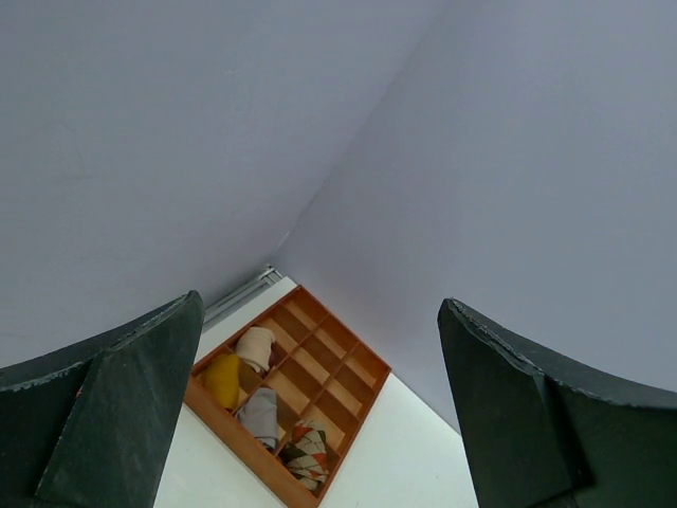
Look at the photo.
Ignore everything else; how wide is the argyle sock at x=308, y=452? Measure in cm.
From the image, the width of the argyle sock at x=308, y=452 is estimated at 6.4 cm.
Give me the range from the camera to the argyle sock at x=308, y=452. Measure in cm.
From the viewpoint of this photo, the argyle sock at x=308, y=452 is 57.7 cm away.
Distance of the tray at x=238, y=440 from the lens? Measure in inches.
In camera coordinates, the tray at x=238, y=440 has a depth of 22.5 in.
